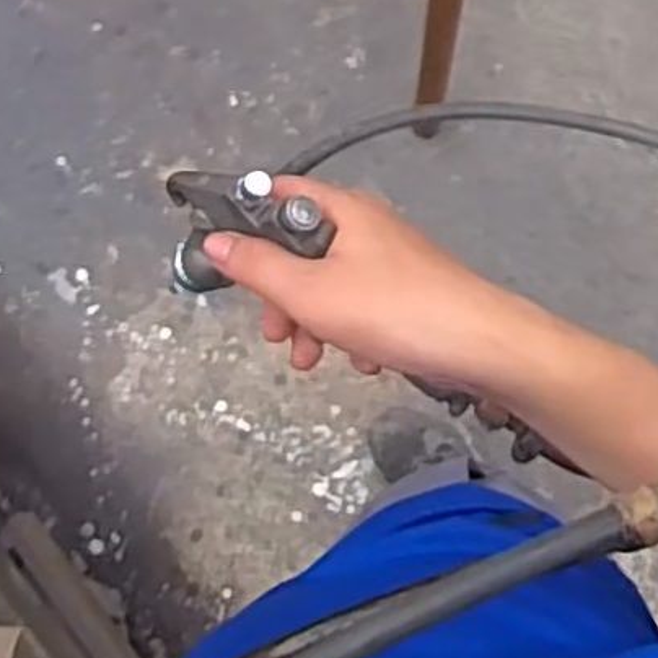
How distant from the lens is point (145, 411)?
1548 mm

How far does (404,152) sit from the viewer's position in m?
1.542

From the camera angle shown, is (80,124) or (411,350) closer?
(411,350)

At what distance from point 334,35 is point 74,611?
0.866 metres

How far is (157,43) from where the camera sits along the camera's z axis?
1.590 meters

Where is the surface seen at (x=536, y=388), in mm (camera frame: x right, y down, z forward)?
(80, 23, 409)

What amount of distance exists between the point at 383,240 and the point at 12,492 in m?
1.235

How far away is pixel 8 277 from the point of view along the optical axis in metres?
1.585

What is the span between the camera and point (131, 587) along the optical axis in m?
1.527

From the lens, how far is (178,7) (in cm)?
159.8

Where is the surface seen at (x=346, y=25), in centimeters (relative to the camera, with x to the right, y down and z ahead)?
(2.6, -45.5, 155.2)

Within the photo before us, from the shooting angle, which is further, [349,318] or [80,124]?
[80,124]

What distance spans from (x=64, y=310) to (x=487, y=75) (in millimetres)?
710

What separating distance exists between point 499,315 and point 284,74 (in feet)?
3.963

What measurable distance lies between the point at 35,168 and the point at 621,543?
142.1cm

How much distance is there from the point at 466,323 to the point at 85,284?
1.232 m

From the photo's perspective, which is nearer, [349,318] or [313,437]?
[349,318]

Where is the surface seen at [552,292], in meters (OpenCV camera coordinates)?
(0.312, -0.052, 1.462)

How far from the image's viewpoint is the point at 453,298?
1.383 feet

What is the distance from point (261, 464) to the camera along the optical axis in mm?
1535

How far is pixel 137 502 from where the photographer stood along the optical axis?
5.064 feet
